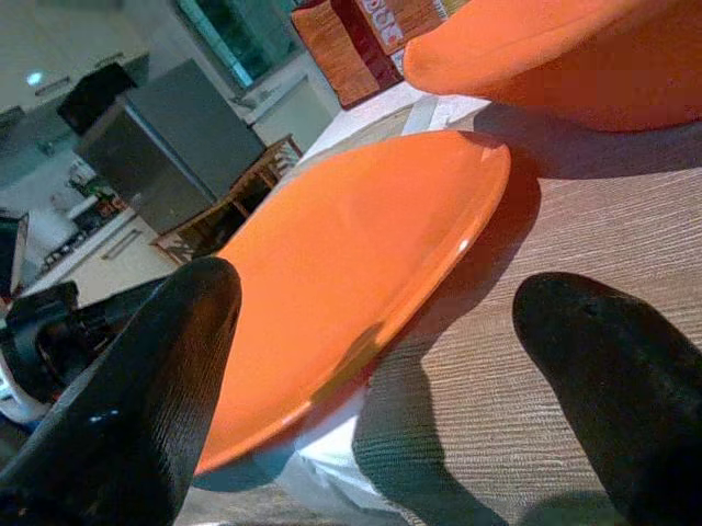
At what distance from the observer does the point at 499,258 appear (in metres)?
0.15

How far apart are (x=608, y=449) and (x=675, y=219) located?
0.07m

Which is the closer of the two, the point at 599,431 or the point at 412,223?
the point at 599,431

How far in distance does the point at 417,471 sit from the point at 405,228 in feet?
0.35

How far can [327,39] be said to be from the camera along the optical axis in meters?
0.49

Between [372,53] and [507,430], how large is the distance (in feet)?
1.52

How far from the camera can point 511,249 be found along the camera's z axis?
14.9cm

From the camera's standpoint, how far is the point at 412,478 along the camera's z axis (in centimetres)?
11.4

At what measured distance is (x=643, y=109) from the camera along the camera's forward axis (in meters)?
0.13

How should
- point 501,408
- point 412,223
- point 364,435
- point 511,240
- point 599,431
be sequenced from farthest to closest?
point 412,223 → point 511,240 → point 364,435 → point 501,408 → point 599,431

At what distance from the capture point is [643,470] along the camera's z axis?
0.07 m

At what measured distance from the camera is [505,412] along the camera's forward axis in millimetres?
104

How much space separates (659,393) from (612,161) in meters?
0.11

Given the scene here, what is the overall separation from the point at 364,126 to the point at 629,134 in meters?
0.28

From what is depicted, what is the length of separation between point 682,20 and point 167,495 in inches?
5.12

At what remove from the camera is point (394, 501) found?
123mm

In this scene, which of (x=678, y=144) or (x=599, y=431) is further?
(x=678, y=144)

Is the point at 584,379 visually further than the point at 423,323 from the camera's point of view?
No

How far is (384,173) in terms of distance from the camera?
254 mm

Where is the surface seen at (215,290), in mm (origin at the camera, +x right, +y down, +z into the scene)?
(-27, 6, 88)

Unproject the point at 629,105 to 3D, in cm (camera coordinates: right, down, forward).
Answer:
(8.2, -4.5, 13.0)

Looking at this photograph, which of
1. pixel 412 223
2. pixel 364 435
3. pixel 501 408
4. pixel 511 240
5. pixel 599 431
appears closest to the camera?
pixel 599 431

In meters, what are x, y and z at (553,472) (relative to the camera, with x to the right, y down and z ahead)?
(0.041, 0.044, 0.090)
